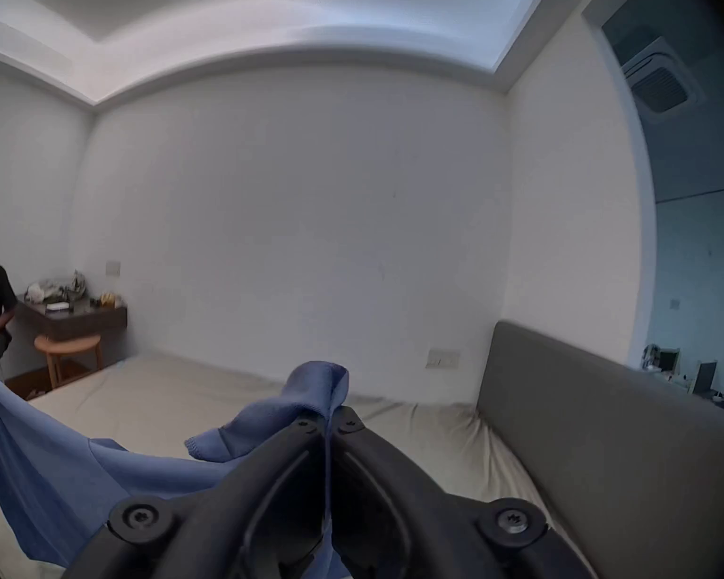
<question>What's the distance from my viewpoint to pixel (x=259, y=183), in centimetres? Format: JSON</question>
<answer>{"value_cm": 129.4}</answer>
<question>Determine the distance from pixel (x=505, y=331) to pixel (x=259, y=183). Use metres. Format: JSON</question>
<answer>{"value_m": 1.465}</answer>
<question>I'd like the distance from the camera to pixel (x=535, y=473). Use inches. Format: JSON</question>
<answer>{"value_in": 26.9}</answer>
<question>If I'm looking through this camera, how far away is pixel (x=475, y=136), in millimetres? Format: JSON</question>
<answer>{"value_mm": 1283}</answer>
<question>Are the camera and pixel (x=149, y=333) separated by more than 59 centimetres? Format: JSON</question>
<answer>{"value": true}</answer>
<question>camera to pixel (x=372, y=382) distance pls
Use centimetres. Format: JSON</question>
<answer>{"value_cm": 136.2}</answer>
